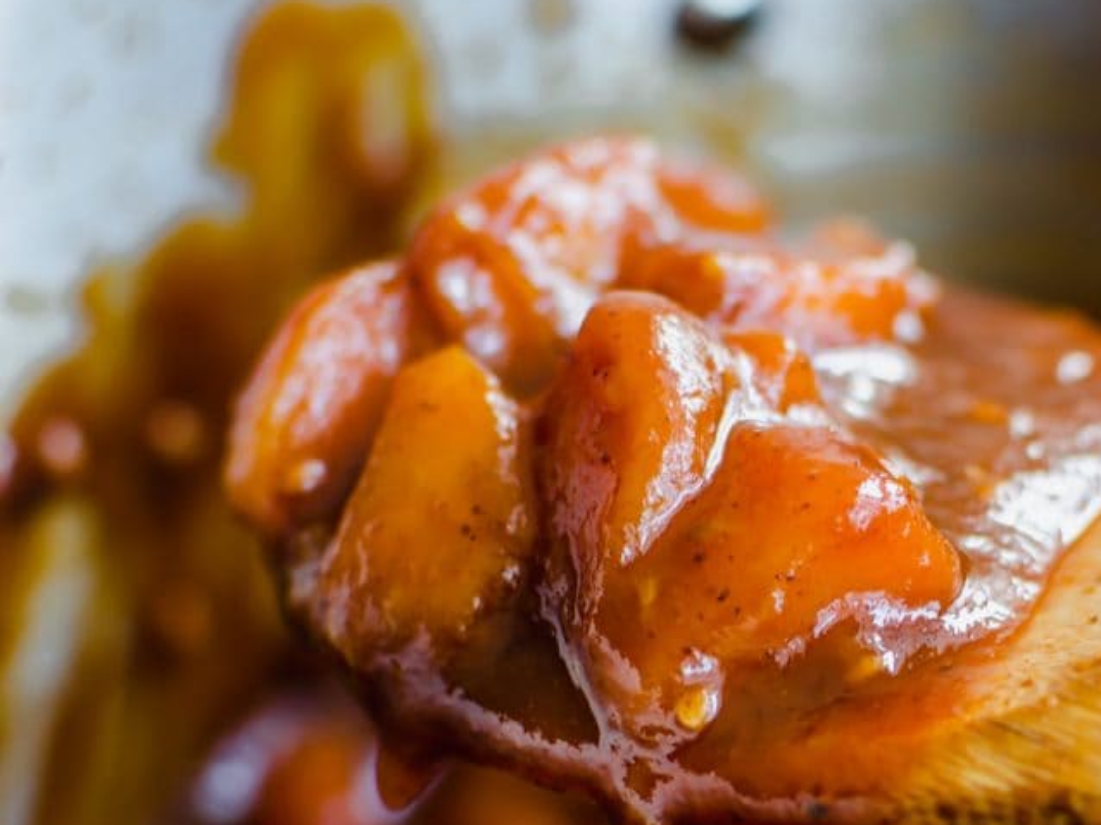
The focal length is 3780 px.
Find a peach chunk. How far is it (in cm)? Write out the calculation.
Position in the image: (710, 518)
Edges: (556, 390), (868, 620)
Apparent span = √((868 − 556)² + (620 − 390)²) = 388 px
Real span ≈ 3.0 cm
Depth = focal length × real span / apparent span = 3780 × 3.0 / 388 = 29.2 cm
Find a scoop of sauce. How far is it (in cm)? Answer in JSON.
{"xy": [672, 477], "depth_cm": 28.9}
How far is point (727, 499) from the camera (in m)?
0.290
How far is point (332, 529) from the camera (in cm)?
31.2
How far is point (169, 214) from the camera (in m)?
0.368
